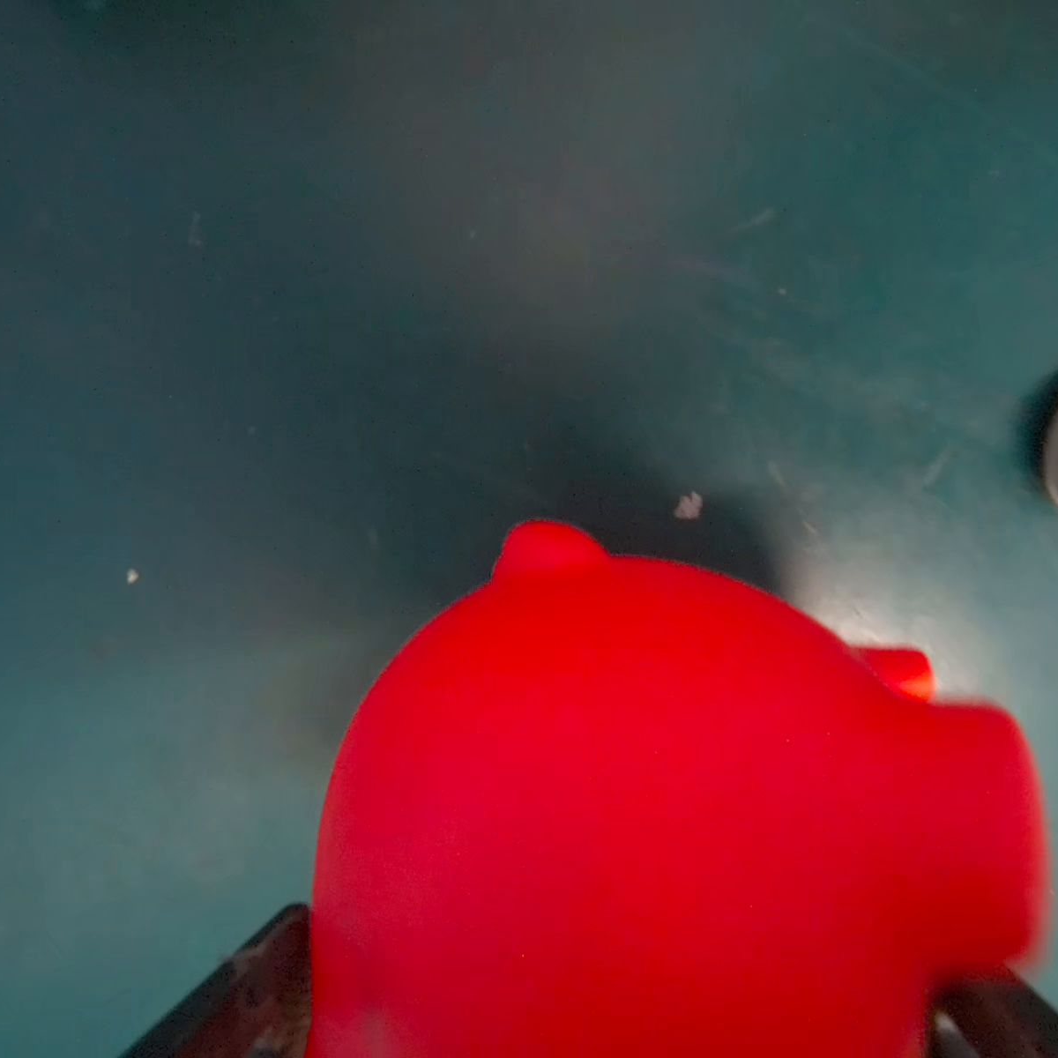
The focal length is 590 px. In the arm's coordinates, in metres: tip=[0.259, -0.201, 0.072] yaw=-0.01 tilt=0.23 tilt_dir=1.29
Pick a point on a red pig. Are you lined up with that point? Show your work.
Red pig: pixel (661, 789)
Where the gripper would land: (588, 694)
Offset right in the image ≈ 0.007 m
Offset up in the image ≈ 0.026 m, after correcting for the viewing angle (in raw pixels, the point is below the landing spot)
Image right, in the arm's axes = (cos(yaw), sin(yaw)) = (cos(-0.01), sin(-0.01)) = (1.000, -0.010)
Image up, in the arm's axes = (-sin(yaw), cos(yaw)) = (0.010, 1.000)
Move = offset right × image right + offset up × image up = 0.007 × (1.000, -0.010) + 0.026 × (0.010, 1.000) = (0.007, 0.026) m
Goal = tip + move = (0.259, -0.201) + (0.007, 0.026) = (0.266, -0.175) m
Distance to move = √(0.007² + 0.026²) = 0.027 m
Lined up (within 0.02 m)? 0.027 ≥ 0.02, so no
